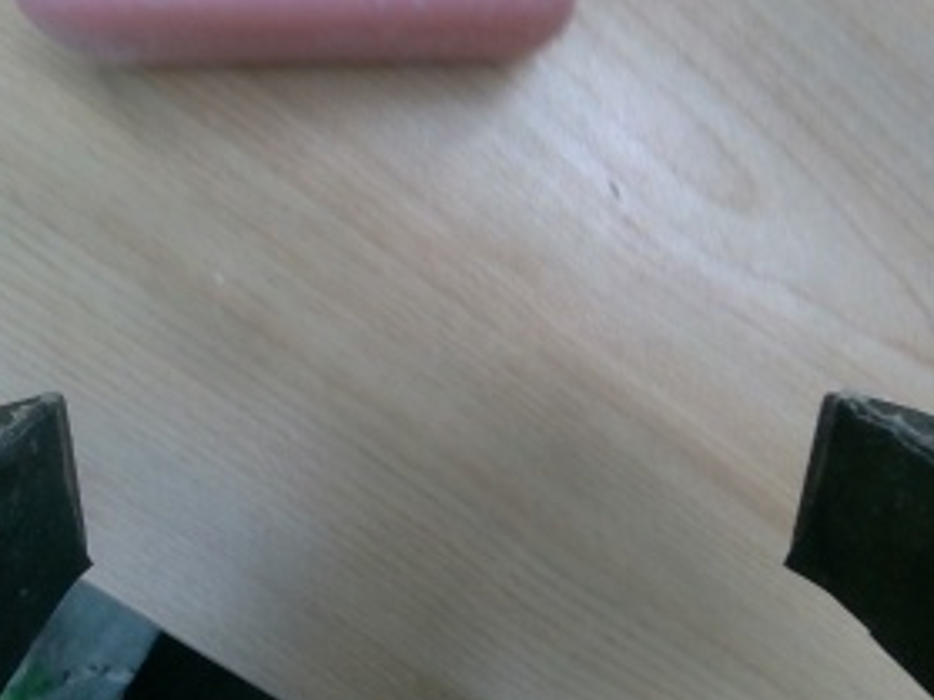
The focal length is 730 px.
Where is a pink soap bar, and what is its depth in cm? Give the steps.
Position in the image: (135, 28)
Edge pixels: (45, 28), (560, 28)
Size in the image = 560 - 45 = 515 px
Actual size ~ 7.1 cm
Distance from the camera = focal length * actual size / size in the image = 730 * 7.1 / 515 = 10.1 cm
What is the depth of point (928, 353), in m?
0.130
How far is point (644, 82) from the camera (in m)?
0.122
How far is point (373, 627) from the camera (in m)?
0.137
